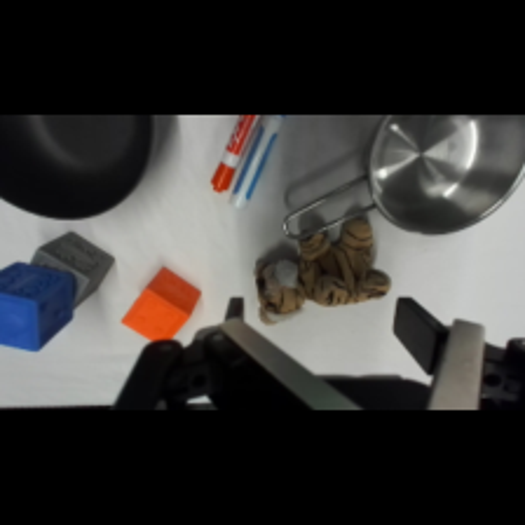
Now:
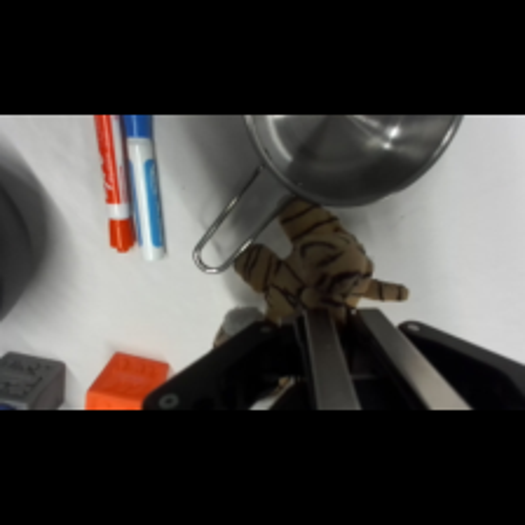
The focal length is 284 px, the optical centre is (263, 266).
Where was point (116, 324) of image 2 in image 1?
[176, 245]
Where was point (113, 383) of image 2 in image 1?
[162, 289]
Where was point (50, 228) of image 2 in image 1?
[165, 148]
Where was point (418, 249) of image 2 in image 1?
[426, 279]
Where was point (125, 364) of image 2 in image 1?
[170, 278]
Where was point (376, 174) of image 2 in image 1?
[428, 214]
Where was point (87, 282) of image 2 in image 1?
[171, 203]
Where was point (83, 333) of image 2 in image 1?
[145, 242]
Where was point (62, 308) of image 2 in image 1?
[139, 214]
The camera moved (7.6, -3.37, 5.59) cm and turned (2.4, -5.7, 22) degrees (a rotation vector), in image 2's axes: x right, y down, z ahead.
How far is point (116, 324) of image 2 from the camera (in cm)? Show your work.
In image 1: (176, 245)
Lens distortion: small
Corrected for the turn = (176, 245) rotated by (-2.4, 5.7, -22) degrees = (206, 285)
Shift in x = 206 − 116 = 90 px
Pixels from centre = 206 − 263 = -57 px
Depth = (focal length × move right − pixels from centre × move ahead) / shift = (284 × 7.6 − (-57) × 5.59) / 90 = (2158.4 − (-318.63)) / 90 = 2477.03 / 90 = 27.5 cm
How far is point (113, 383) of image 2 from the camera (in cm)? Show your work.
In image 1: (162, 289)
Lens distortion: small
Corrected for the turn = (162, 289) rotated by (-2.4, 5.7, -22) degrees = (209, 330)
Shift in x = 209 − 113 = 96 px
Pixels from centre = 209 − 263 = -54 px
Depth = (focal length × move right − pixels from centre × move ahead) / shift = (284 × 7.6 − (-54) × 5.59) / 96 = (2158.4 − (-301.86)) / 96 = 2460.26 / 96 = 25.6 cm
